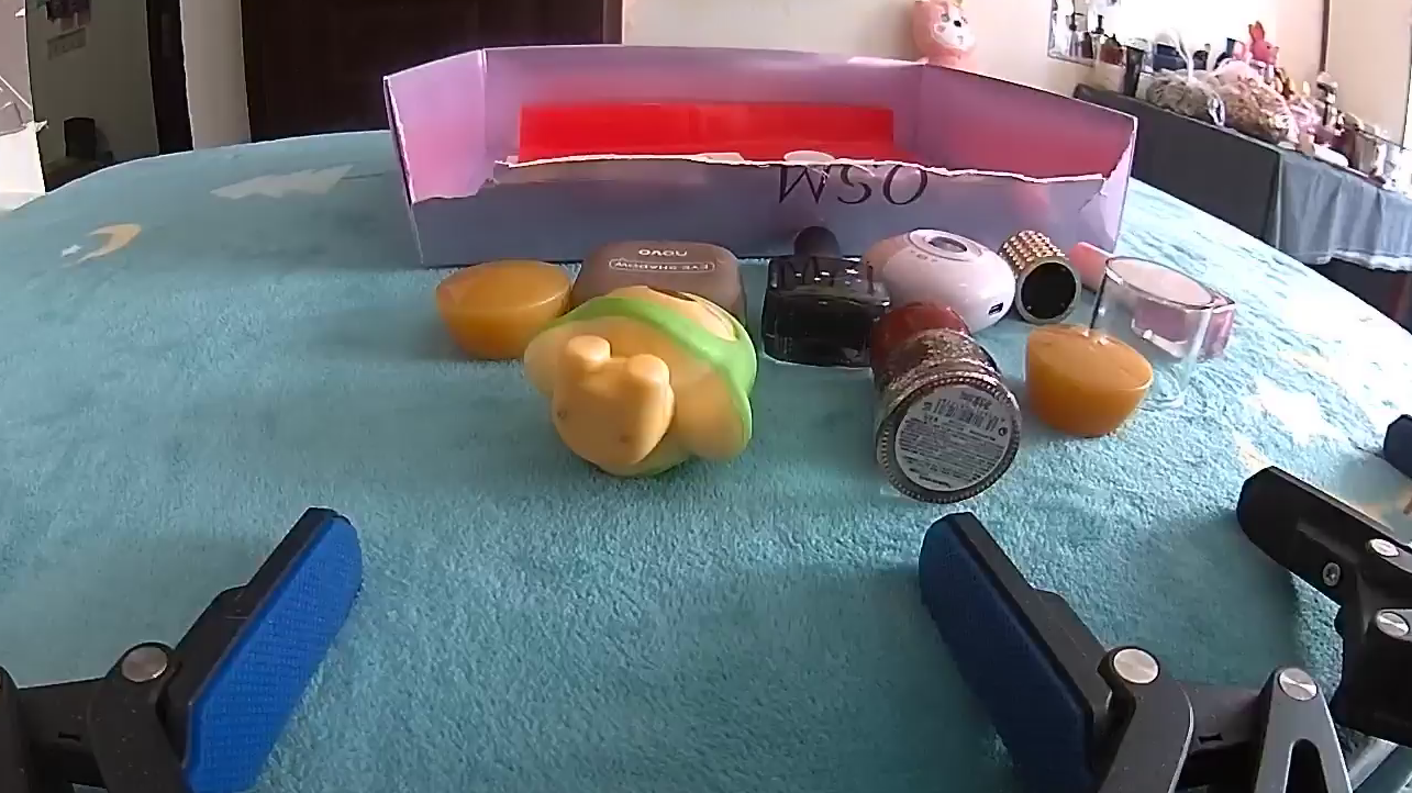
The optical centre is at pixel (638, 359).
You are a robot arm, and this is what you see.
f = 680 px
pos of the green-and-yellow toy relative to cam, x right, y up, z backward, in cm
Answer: (0.1, -0.9, -11.6)
